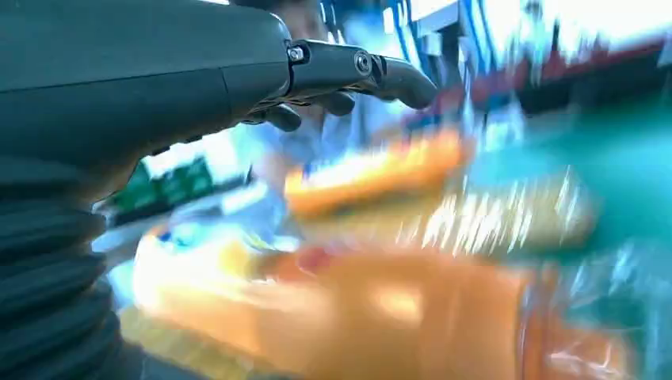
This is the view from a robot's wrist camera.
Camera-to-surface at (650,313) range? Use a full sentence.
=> The estimated depth of the surface at (650,313) from the camera is 15.2 centimetres.
